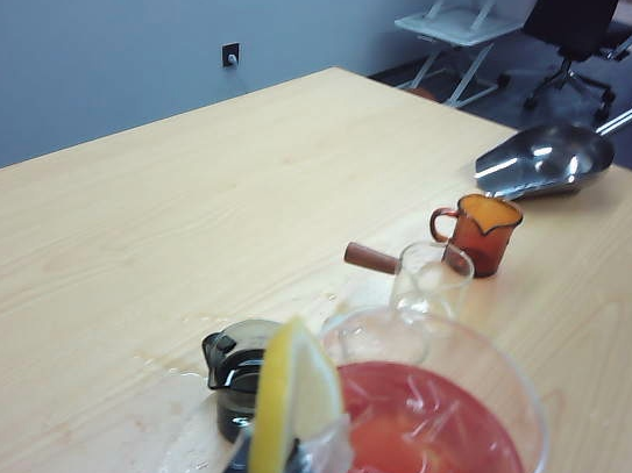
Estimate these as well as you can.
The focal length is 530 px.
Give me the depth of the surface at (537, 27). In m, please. 2.946
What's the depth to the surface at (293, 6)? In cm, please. 244.5
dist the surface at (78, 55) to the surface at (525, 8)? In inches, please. 93.9
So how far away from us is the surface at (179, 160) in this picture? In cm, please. 63.8
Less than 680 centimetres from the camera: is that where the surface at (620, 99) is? Yep.
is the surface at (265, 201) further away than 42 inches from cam Nope.
